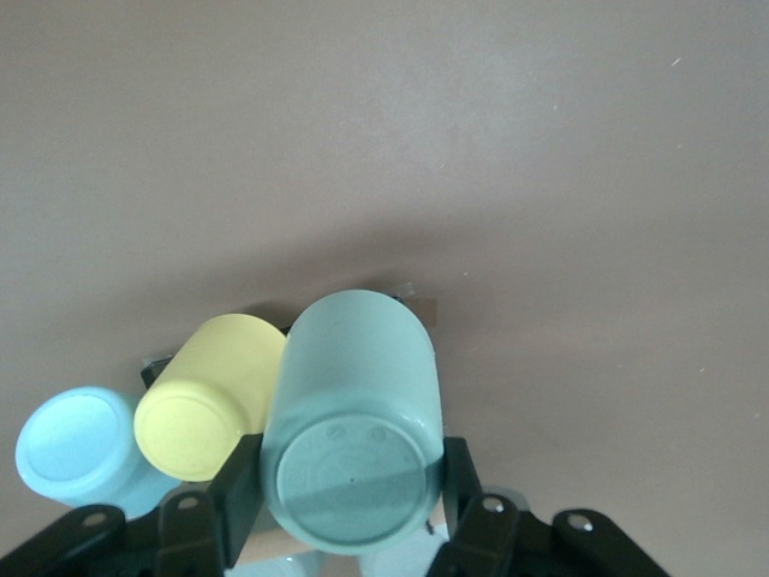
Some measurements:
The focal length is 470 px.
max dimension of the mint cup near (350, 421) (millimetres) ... 102
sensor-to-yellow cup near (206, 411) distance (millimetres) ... 223
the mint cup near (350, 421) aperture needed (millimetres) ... 53
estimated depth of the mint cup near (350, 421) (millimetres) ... 130
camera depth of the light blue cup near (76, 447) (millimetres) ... 241
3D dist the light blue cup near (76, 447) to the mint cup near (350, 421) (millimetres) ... 194
